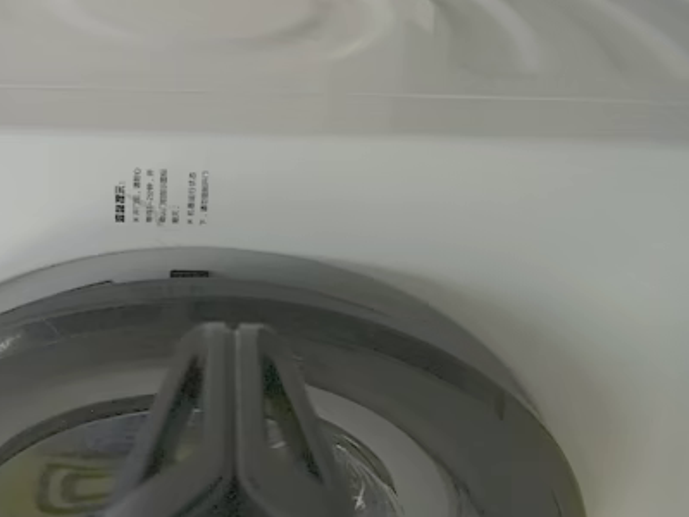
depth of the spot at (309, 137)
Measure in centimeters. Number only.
38.0

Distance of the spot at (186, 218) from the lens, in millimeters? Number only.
389

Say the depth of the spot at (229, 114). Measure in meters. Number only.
0.385

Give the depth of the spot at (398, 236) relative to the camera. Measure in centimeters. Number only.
41.3

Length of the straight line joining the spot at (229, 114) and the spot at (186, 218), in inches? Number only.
2.1

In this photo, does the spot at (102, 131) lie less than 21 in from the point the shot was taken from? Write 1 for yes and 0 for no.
1

